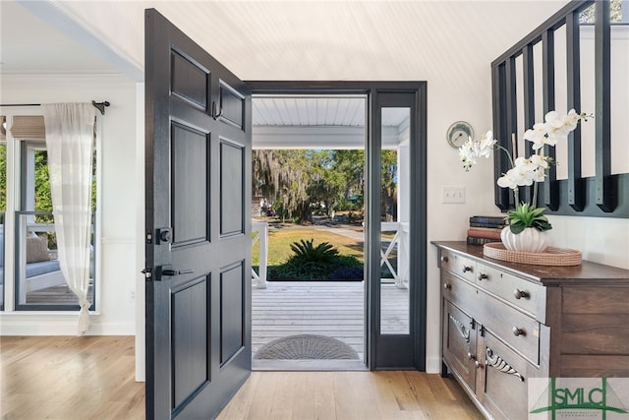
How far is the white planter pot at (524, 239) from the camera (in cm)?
164.8
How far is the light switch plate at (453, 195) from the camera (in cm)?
251.8
